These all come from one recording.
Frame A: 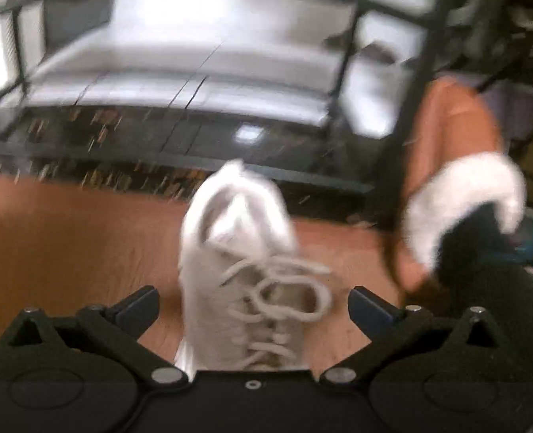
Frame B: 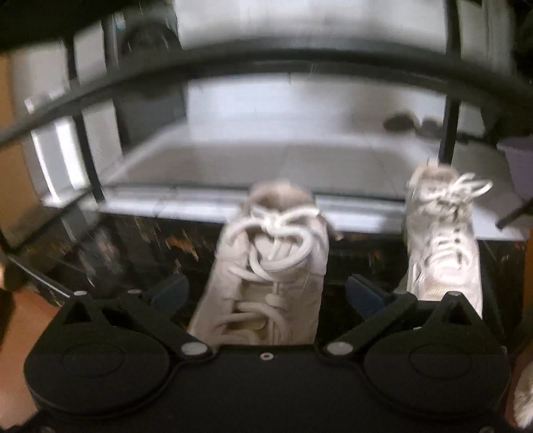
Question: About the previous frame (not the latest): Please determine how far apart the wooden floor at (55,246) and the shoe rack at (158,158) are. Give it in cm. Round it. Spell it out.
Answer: Fifteen centimetres

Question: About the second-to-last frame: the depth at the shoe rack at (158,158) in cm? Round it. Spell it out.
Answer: Thirty-one centimetres

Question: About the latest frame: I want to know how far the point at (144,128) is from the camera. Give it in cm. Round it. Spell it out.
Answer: One hundred eight centimetres

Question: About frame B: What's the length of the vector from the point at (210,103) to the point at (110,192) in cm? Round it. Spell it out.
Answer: One hundred six centimetres

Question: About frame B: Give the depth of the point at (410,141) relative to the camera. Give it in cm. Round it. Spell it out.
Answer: Ninety-one centimetres

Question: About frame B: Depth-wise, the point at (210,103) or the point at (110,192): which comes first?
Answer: The point at (110,192)

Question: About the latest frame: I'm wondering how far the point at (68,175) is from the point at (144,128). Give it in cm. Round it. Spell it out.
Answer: Fifty-eight centimetres

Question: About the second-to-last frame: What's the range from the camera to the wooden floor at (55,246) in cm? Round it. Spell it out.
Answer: Twenty-six centimetres

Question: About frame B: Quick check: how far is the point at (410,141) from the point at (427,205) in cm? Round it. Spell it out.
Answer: Ninety-one centimetres

